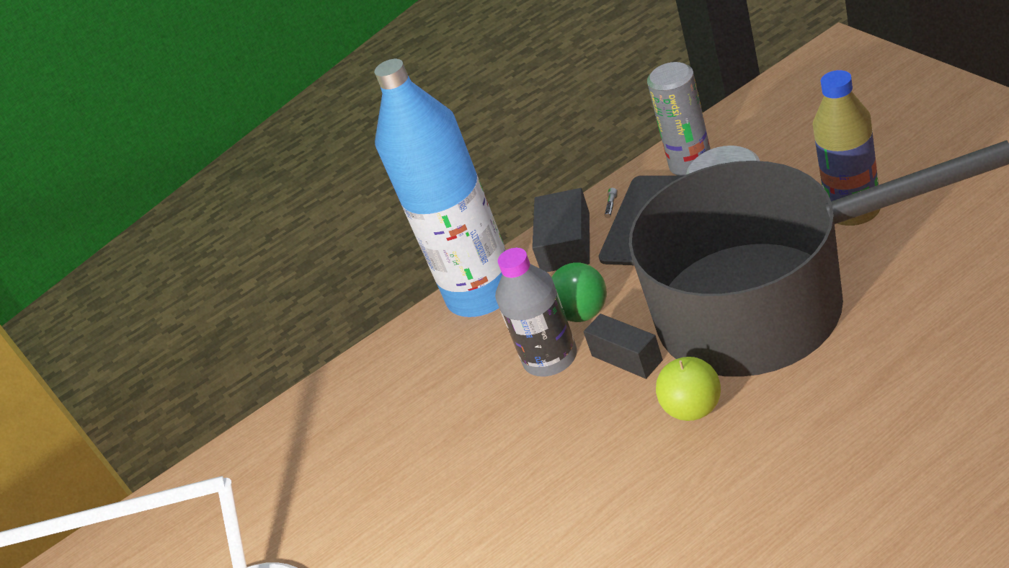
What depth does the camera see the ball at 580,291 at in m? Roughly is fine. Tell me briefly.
Looks like 1.3 meters.

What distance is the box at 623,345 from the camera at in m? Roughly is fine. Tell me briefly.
1.2 meters, roughly.

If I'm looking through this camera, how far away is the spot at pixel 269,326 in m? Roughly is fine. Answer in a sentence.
That's 3.0 meters.

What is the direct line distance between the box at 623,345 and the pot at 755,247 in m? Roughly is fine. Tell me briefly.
Around 0.2 meters, point to point.

